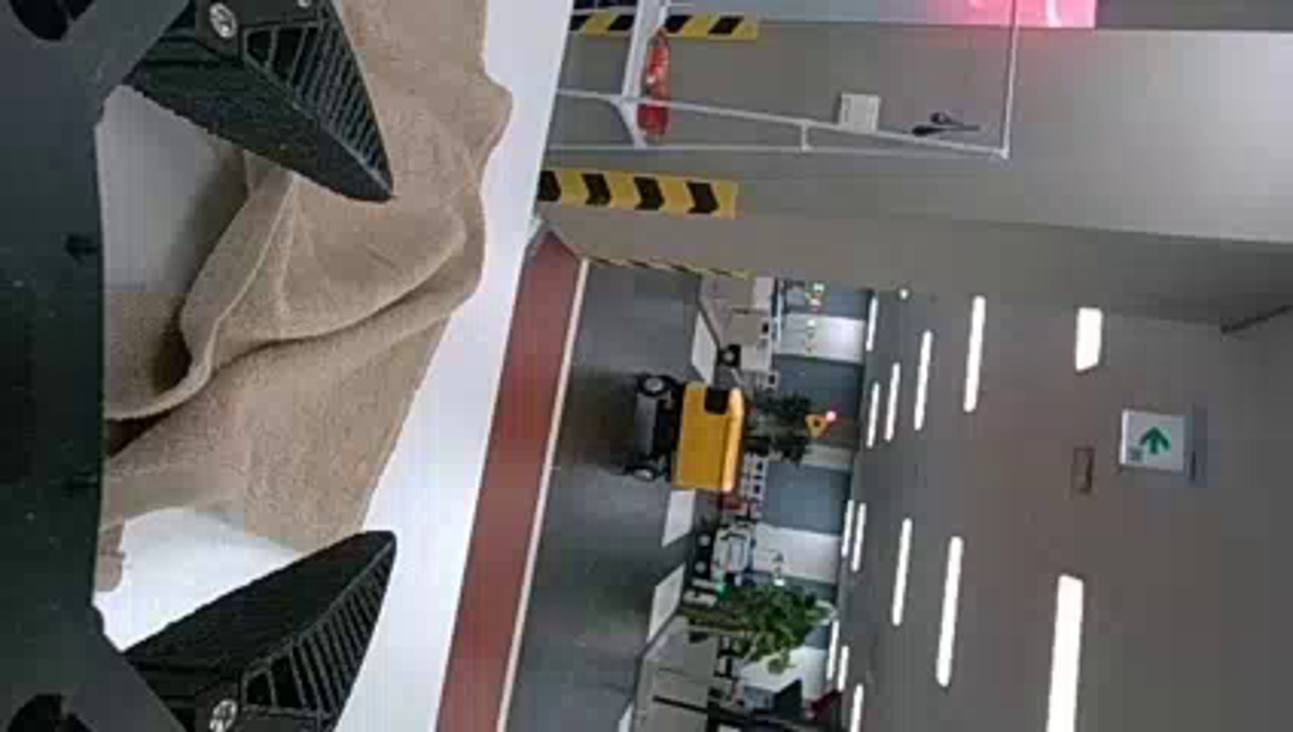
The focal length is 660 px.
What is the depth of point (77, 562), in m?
0.10
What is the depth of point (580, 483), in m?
3.74
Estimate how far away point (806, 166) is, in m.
2.19
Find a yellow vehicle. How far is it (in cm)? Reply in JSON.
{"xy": [687, 434], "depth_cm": 462.9}
